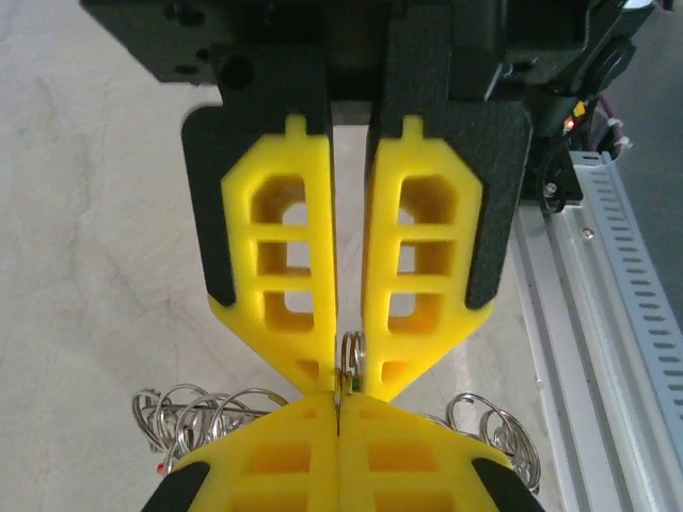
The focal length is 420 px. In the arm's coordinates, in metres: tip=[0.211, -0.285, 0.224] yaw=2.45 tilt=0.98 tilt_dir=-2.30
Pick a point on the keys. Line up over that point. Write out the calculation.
Keys: at (197, 411)
Where the gripper would land: (320, 471)
Offset right in the picture: about -0.082 m
Offset up in the picture: about 0.037 m
Picture right, in the arm's axes = (cos(yaw), sin(yaw)) = (cos(2.45), sin(2.45)) = (-0.770, 0.638)
Picture up, in the arm's axes = (-sin(yaw), cos(yaw)) = (-0.638, -0.770)
Move = offset right * picture right + offset up * picture up = -0.082 * (-0.770, 0.638) + 0.037 * (-0.638, -0.770) = (0.040, -0.081) m
Target = tip + move = (0.211, -0.285) + (0.040, -0.081) = (0.251, -0.366) m
Distance to move = sqrt(0.040^2 + (-0.081)^2) = 0.090 m
Lined up to begin with (within 0.02 m)? 0.090 >= 0.02, so no
